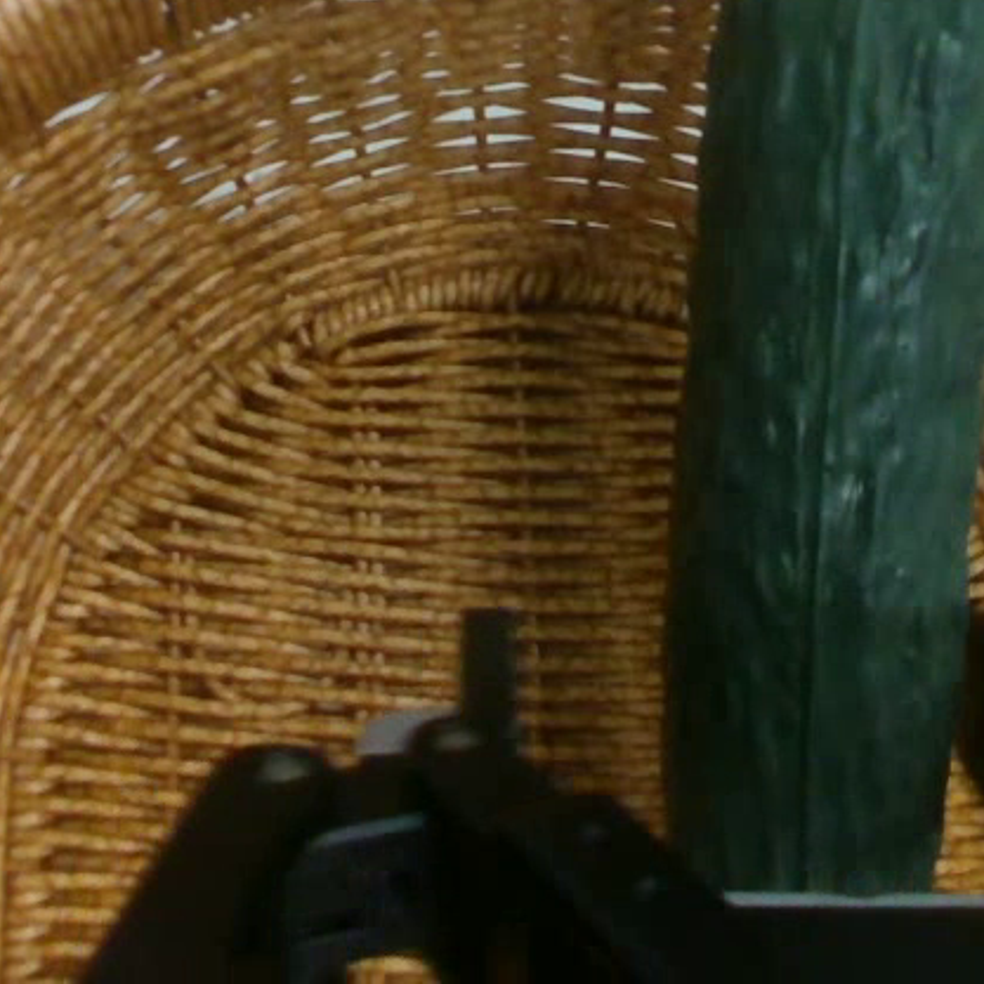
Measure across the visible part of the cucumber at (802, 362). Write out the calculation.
Real size: about 3.6 cm
Endpoints: (689, 352), (983, 380)
Size in the image = sqrt((983 - 689)^2 + (380 - 352)^2) = 295 px
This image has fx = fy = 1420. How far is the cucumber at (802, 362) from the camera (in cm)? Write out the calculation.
Distance from the camera = focal length * real size / size in the image = 1420 * 3.6 / 295 = 17.3 cm
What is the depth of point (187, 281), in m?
0.253
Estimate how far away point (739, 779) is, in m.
0.177
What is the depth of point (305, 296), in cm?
26.2
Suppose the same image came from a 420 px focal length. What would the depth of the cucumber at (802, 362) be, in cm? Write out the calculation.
Distance from the camera = focal length * real size / size in the image = 420 * 3.6 / 295 = 5.1 cm
